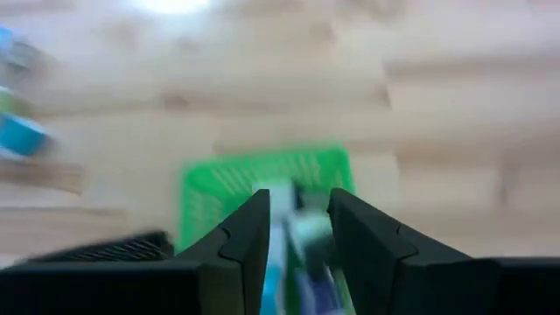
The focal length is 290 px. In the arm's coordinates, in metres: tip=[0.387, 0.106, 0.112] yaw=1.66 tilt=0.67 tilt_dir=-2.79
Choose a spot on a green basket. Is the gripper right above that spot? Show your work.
Green basket: pixel (216, 189)
Spot straight below the gripper: (320, 218)
Offset right in the picture ~ -0.079 m
Offset up in the picture ~ 0.023 m
Picture right, in the arm's axes = (cos(yaw), sin(yaw)) = (cos(1.66), sin(1.66)) = (-0.089, 0.996)
Picture up, in the arm's axes = (-sin(yaw), cos(yaw)) = (-0.996, -0.089)
Move = offset right * picture right + offset up * picture up = -0.079 * (-0.089, 0.996) + 0.023 * (-0.996, -0.089) = (-0.016, -0.081) m
Target = tip + move = (0.387, 0.106) + (-0.016, -0.081) = (0.371, 0.025) m
Distance to move = sqrt((-0.016)**2 + (-0.081)**2) = 0.083 m
Lined up (within 0.02 m)? 0.083 >= 0.02, so no
